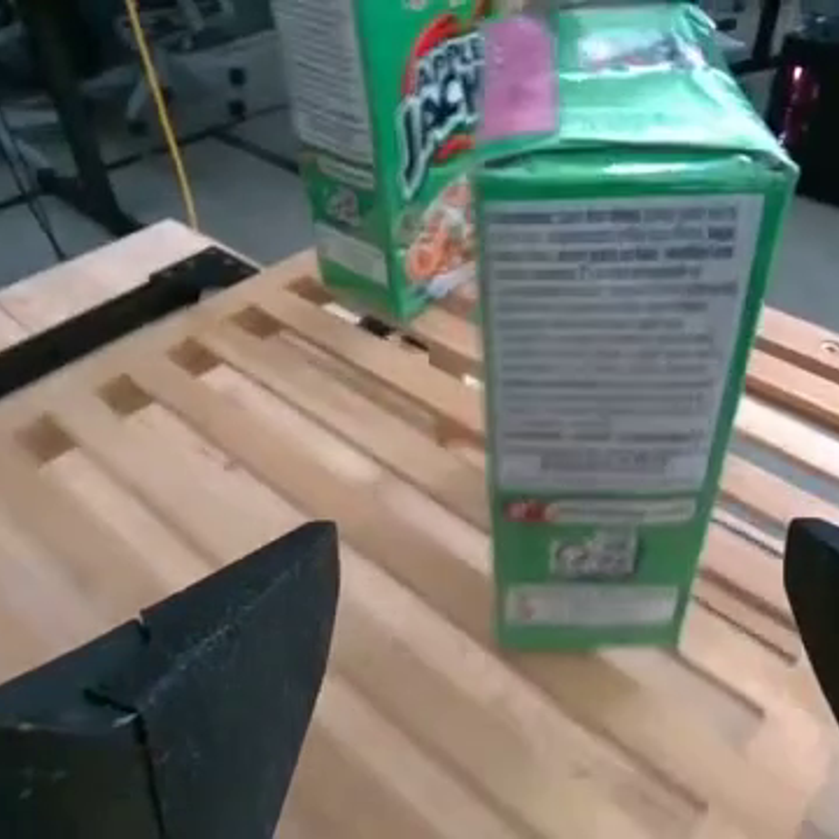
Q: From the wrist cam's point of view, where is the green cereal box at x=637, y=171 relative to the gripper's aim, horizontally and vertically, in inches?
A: Lining the jaws up with the green cereal box at x=637, y=171 requires a translation of 0.3 in to the right and 2.0 in up.
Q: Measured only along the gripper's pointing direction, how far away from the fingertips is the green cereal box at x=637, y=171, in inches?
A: Along the tool axis, the green cereal box at x=637, y=171 sits beyond the tool tip by 0.3 in.
